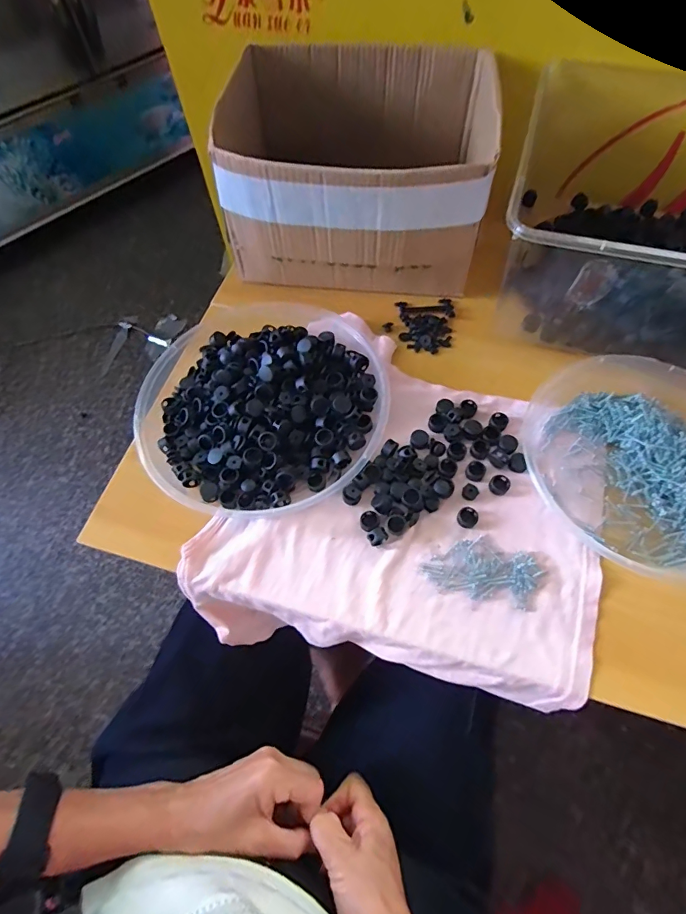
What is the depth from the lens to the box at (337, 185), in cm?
49.7
